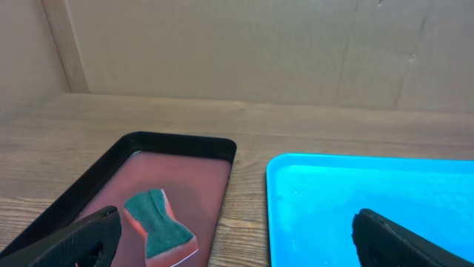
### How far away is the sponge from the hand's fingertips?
~6.8 inches

